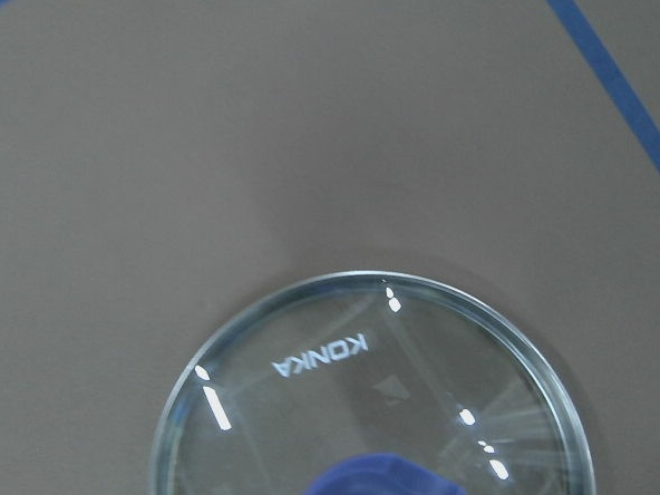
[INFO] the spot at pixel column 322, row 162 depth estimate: 22.5 centimeters
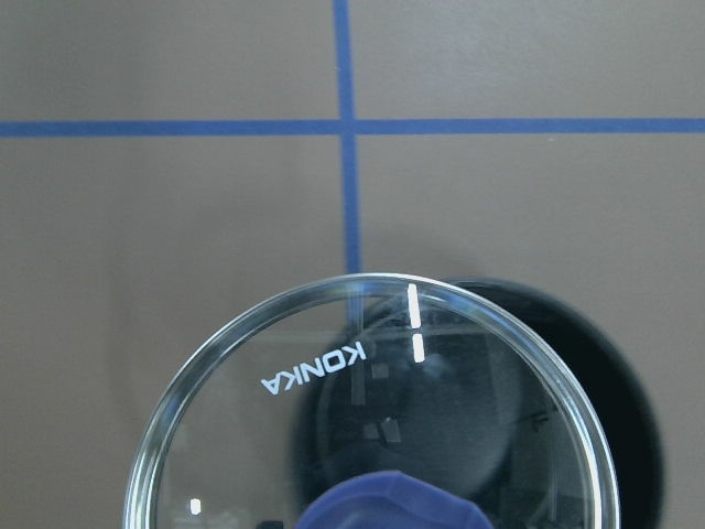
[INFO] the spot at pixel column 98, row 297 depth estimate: 31.5 centimeters
